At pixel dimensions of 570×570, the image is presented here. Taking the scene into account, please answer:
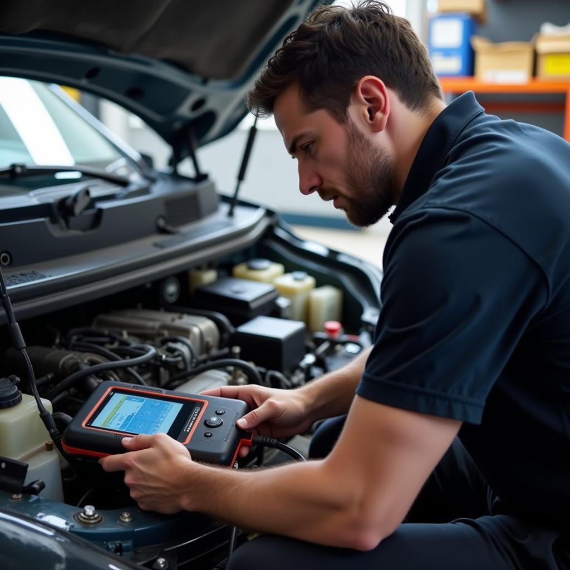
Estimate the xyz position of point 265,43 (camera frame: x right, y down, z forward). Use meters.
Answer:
(-0.06, -0.71, 1.94)

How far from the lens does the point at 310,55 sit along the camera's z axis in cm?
112

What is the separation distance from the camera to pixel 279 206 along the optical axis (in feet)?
20.3

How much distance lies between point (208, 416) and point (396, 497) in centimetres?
42

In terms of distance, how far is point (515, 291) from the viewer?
866mm

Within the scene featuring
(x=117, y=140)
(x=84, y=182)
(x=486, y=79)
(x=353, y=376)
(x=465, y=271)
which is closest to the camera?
(x=465, y=271)

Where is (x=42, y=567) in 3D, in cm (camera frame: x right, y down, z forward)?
(-31, 36, 85)

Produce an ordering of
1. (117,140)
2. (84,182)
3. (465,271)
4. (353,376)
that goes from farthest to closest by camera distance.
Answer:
(117,140) > (84,182) > (353,376) > (465,271)

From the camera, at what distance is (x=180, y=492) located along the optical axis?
999mm

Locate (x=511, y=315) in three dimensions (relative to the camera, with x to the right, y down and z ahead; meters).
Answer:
(0.30, 0.04, 0.87)

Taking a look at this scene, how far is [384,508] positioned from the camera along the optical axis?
86 centimetres

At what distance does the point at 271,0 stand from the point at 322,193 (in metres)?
0.82

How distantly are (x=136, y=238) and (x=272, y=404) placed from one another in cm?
74

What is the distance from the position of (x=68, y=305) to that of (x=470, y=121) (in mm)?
901

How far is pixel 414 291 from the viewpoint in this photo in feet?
2.80

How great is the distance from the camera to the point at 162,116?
84.3 inches

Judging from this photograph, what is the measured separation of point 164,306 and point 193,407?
69cm

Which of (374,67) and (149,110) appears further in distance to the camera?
(149,110)

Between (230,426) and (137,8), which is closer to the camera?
(230,426)

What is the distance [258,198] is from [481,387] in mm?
5463

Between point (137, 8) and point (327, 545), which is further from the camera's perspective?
point (137, 8)

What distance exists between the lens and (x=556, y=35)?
13.1 feet

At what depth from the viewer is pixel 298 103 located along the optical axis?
1130mm
